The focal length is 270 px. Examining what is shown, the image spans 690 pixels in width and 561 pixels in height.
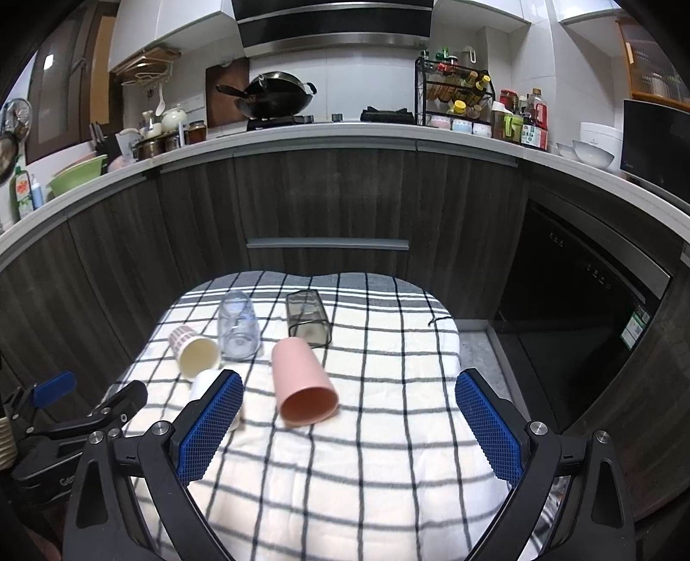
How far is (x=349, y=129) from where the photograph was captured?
26.08 inches

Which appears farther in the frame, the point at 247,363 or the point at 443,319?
the point at 443,319

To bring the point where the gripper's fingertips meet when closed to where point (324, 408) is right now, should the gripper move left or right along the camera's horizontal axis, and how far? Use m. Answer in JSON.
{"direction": "left", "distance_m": 0.032}

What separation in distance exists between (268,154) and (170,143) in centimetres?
83.7

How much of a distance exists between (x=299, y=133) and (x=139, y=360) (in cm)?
71.5

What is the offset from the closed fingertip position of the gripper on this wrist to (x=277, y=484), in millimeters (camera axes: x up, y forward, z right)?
(-172, 107, -81)

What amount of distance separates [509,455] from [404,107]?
1.418 m

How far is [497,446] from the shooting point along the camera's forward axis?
0.227ft

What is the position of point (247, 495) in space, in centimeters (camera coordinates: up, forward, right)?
(-22.0, 21.9, -11.3)

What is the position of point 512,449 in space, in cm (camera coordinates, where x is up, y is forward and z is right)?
(-4.7, 6.1, 5.0)

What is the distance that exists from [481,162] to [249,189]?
772mm

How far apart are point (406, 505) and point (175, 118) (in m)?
1.684

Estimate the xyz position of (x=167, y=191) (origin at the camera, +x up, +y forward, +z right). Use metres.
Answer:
(0.415, 0.805, -0.713)

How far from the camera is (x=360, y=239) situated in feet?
2.950

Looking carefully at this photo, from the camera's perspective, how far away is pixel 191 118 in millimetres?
1063

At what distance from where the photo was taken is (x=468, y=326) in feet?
3.570

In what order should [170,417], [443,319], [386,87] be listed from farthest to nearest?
[386,87]
[443,319]
[170,417]

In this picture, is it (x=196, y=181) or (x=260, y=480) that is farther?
(x=196, y=181)

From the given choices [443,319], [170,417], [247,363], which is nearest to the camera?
[170,417]

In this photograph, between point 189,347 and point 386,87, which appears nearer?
point 189,347

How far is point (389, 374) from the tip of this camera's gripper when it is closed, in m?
0.264

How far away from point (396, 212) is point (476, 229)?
292mm

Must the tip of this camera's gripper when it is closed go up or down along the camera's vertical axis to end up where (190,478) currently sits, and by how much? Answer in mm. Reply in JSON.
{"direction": "down", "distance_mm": 21}

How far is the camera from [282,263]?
0.962m

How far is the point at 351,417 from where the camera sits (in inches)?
12.46

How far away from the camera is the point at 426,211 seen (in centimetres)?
81.9

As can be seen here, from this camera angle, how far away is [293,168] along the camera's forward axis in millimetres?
763
